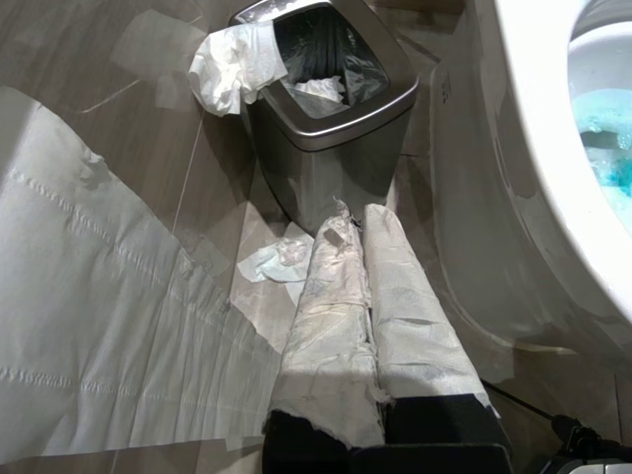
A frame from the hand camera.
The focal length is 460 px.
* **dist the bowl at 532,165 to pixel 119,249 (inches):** 11.3
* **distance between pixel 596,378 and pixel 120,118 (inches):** 28.6
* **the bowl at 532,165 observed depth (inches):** 13.2
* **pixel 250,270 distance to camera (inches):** 28.8
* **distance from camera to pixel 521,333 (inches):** 25.3
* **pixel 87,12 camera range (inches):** 11.9
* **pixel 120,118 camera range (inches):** 13.9
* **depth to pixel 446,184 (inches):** 27.8
